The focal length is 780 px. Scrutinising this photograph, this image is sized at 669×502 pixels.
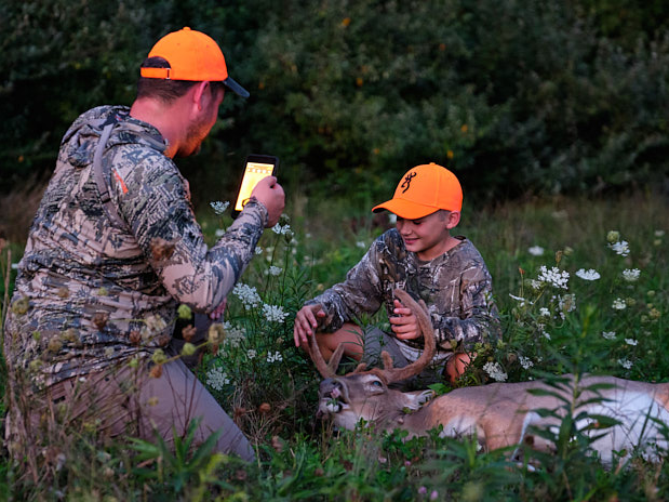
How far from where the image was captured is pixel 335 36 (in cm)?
1128

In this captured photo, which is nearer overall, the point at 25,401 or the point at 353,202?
the point at 25,401

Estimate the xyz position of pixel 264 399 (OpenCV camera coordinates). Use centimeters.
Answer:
(-34, 72, 377)

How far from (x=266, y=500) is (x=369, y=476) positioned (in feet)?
1.38

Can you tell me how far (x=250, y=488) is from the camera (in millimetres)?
2619

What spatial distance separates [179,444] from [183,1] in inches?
407

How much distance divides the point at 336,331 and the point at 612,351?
1.66m

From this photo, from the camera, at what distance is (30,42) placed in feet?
29.9

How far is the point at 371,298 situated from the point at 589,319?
207cm

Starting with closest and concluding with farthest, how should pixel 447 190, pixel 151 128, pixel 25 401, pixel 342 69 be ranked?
pixel 25 401 < pixel 151 128 < pixel 447 190 < pixel 342 69

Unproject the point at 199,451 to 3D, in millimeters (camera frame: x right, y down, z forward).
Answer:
(-428, 635, 2467)

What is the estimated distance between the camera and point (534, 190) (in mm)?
12255

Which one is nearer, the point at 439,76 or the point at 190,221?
the point at 190,221

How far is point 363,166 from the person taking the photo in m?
12.4

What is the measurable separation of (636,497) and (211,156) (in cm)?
970

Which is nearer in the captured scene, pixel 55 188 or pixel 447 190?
pixel 55 188

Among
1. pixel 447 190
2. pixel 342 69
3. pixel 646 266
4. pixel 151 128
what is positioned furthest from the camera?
pixel 342 69

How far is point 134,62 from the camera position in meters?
9.73

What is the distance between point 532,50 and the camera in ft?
41.4

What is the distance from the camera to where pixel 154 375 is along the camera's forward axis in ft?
8.54

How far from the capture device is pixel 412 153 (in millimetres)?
11331

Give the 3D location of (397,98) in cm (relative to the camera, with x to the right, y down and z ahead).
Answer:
(94, -228, 1173)

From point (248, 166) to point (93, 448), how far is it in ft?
5.72
